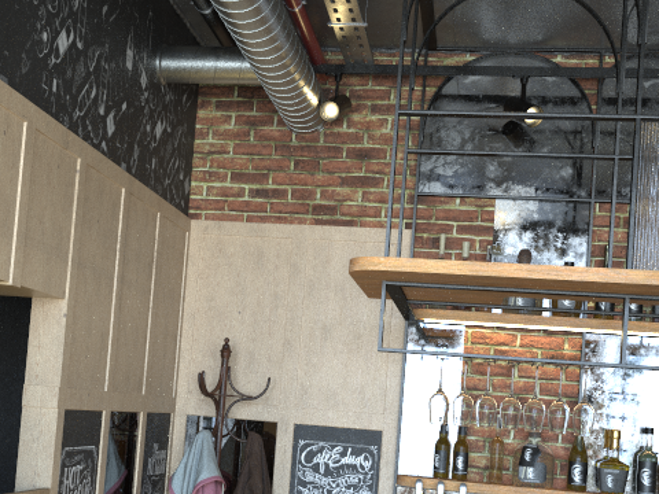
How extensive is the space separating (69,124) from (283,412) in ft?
6.39

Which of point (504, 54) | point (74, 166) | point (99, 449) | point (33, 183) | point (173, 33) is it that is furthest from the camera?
point (504, 54)

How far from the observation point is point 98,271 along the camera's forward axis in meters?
4.15

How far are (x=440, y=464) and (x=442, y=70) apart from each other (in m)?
1.64

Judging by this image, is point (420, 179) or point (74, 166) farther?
point (420, 179)

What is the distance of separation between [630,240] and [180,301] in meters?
2.23

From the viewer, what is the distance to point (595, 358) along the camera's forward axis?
17.0 feet

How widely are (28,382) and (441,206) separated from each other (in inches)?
87.2

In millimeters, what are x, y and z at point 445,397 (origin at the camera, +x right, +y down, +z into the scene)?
(358, 469, 3810)

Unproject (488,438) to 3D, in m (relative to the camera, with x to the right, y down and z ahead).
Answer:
(0.67, 0.81, 5.20)

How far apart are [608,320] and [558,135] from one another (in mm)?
832

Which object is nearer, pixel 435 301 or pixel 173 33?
pixel 435 301

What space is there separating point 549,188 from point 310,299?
1113 millimetres

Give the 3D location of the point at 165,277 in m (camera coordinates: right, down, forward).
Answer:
(-0.69, 0.13, 5.08)

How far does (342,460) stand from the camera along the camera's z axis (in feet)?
17.2

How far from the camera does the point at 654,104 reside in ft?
17.4

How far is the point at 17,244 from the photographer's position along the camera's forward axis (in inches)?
133

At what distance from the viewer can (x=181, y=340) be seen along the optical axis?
5.38 metres

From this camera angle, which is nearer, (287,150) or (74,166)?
(74,166)

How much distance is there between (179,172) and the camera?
17.3 ft

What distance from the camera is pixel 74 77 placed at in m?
3.85

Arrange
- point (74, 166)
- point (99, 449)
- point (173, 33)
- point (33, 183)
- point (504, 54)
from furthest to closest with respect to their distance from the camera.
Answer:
point (504, 54)
point (173, 33)
point (99, 449)
point (74, 166)
point (33, 183)

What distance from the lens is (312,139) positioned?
17.9ft
